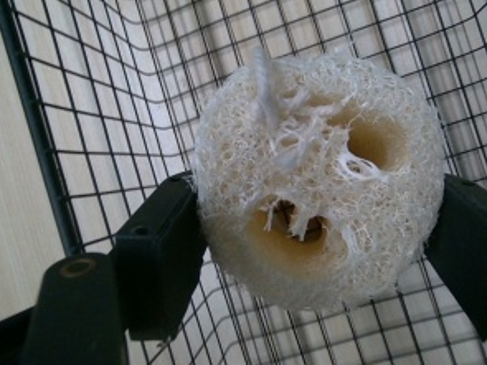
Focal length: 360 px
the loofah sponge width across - 4.9 centimetres
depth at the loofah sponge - 6.9 centimetres
